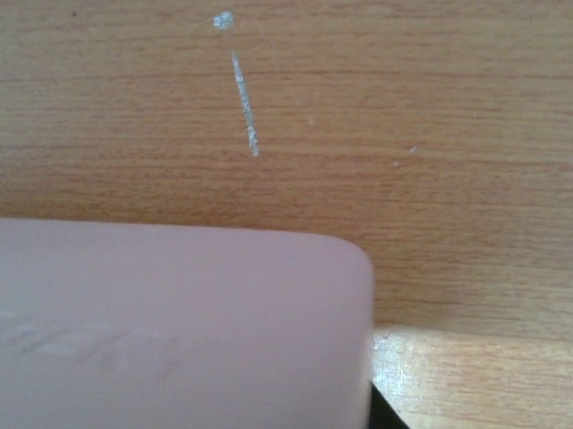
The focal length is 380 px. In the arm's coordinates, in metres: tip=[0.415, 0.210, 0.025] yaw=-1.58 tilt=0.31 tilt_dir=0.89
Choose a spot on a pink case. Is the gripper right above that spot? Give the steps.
Pink case: pixel (166, 341)
Where the gripper would land: (300, 333)
Gap right in the image ~ -0.014 m
Gap up in the image ~ 0.022 m, ignoring height (the point only appears below the landing spot because of the viewpoint)
Image right, in the arm's axes = (cos(yaw), sin(yaw)) = (cos(-1.58), sin(-1.58)) = (-0.009, -1.000)
Image up, in the arm's axes = (-sin(yaw), cos(yaw)) = (1.000, -0.009)
Move = gap right * image right + gap up * image up = -0.014 * (-0.009, -1.000) + 0.022 * (1.000, -0.009) = (0.022, 0.014) m
New position = tip + move = (0.415, 0.210) + (0.022, 0.014) = (0.437, 0.224) m
Length of the move = sqrt(0.022**2 + 0.014**2) = 0.026 m
Lined up (within 0.02 m)? 0.026 >= 0.02, so no
